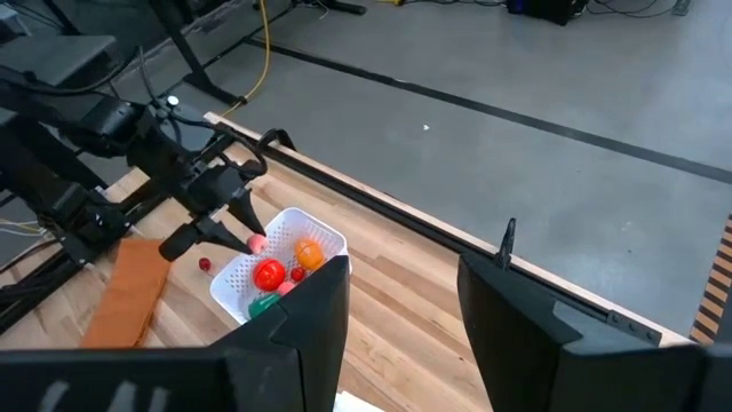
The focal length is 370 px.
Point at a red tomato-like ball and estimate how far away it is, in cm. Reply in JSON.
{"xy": [270, 269], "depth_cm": 62.0}
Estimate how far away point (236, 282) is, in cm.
61.4
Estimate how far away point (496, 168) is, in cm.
188.3
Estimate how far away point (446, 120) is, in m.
2.17
